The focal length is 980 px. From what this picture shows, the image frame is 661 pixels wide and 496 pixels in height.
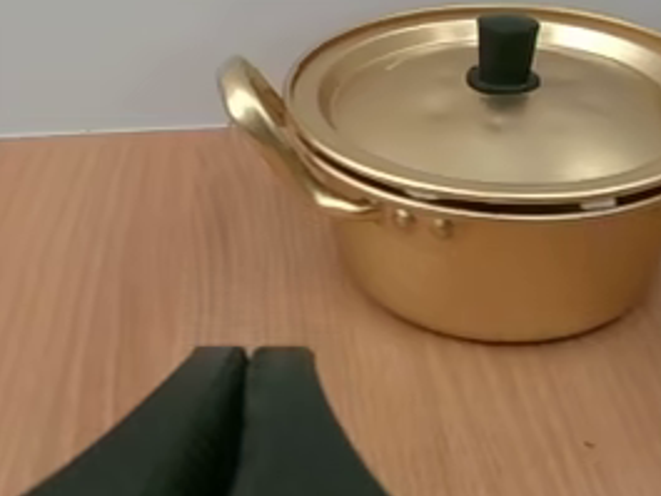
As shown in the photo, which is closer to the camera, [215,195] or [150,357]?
[150,357]

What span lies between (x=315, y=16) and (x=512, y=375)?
0.716 feet

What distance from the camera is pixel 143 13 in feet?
1.534

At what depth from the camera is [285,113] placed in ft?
1.140

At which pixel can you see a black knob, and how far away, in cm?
(507,56), 34.9 cm

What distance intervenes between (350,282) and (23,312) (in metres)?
0.126

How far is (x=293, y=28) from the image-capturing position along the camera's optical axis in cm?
47.7

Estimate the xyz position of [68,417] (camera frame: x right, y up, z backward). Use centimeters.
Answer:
(-8.7, -5.5, -33.0)

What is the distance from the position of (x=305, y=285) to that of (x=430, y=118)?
8.8 centimetres

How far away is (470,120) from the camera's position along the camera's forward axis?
0.340 meters

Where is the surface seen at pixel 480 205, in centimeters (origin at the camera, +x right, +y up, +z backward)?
(4.7, 1.4, -30.8)

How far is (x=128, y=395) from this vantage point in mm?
339

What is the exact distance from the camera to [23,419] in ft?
1.082

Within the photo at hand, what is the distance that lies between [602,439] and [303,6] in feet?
0.845

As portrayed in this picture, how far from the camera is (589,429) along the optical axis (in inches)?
12.57

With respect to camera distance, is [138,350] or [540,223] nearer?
[540,223]

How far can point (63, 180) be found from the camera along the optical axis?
46.1 cm

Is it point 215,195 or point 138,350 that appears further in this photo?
point 215,195
